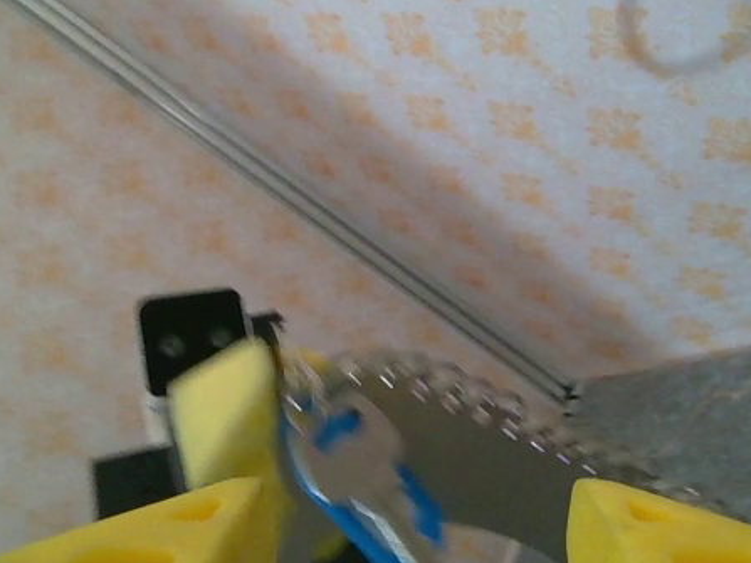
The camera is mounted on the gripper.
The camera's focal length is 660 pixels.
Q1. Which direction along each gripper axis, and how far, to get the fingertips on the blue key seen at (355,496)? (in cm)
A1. 1.6 cm left, then 4.6 cm down, then 4.7 cm forward

